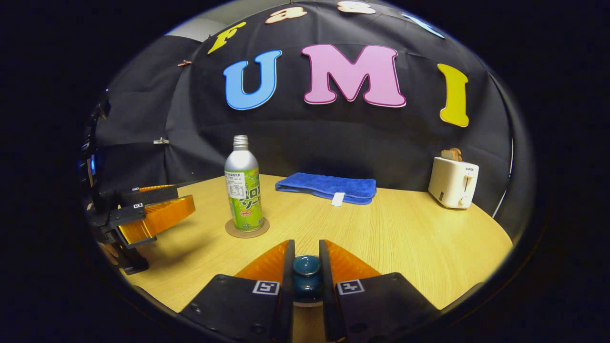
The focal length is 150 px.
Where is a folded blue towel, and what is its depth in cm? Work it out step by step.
Pixel: (329, 187)
Opposite edges: (275, 185), (375, 194)
Span in the image = √((375 - 275)² + (194 - 185)²) = 100 px
Physical span ≈ 38.3 cm
Distance from the camera = focal length × physical span / span in the image = 150 × 38.3 / 100 = 57.5 cm
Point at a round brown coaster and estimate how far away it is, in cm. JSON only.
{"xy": [248, 234], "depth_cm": 26.8}
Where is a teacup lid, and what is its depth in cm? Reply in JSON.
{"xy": [306, 267], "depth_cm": 9.3}
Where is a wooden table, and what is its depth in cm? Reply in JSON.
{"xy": [405, 238], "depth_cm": 24.9}
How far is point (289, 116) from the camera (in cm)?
60.7
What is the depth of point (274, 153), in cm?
71.4
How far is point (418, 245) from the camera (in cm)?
21.4
